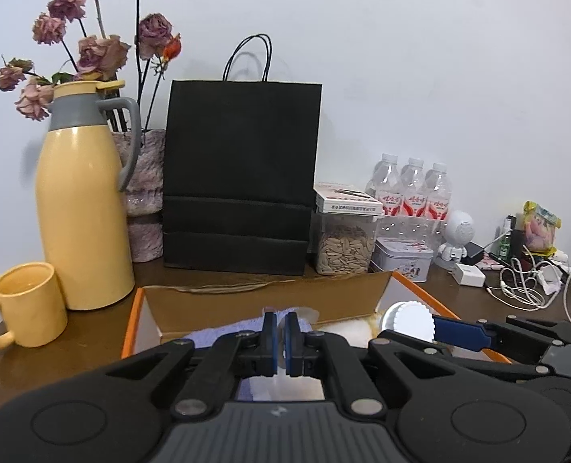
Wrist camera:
depth from camera for the spot at pixel <454, 108>
No need to be exact. Answer in a sentence.
The spot at pixel <454, 108> appears at a camera distance of 22 inches.
I'd like the distance from the camera to the spot at pixel <241, 142>. No need to be exact. Answer in a sentence.
The range from the camera to the spot at pixel <241, 142> is 18 inches.
depth from camera for the spot at pixel <516, 200>
No need to be exact. Answer in a sentence.
The depth of the spot at pixel <516, 200> is 25 inches.
Give me the depth of the spot at pixel <82, 51>. No need to be exact. Answer in a sentence.
In camera coordinates, the spot at pixel <82, 51> has a depth of 12 inches.
Which is closest to the camera between the spot at pixel <245, 19> and the spot at pixel <113, 60>? Answer in a sentence.
In the depth comparison of the spot at pixel <245, 19> and the spot at pixel <113, 60>, the closer one is the spot at pixel <113, 60>.
depth from camera for the spot at pixel <359, 183>
No need to be exact. Answer in a sentence.
Looking through the camera, the spot at pixel <359, 183> is about 24 inches away.
